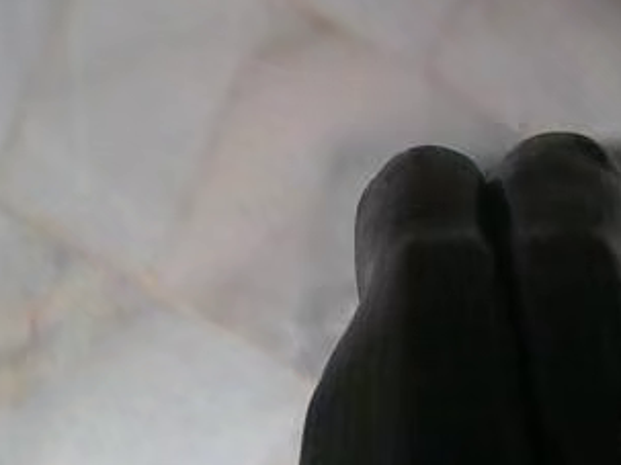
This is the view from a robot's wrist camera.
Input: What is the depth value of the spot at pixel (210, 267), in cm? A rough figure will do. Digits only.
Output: 68
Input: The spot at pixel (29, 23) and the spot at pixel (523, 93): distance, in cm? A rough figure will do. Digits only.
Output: 38
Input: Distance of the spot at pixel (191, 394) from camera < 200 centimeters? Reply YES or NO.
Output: YES.
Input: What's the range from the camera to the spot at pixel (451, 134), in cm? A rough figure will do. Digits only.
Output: 62
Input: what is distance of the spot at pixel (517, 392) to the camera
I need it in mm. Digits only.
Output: 62
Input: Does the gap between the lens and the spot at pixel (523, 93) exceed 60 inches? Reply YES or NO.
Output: NO.
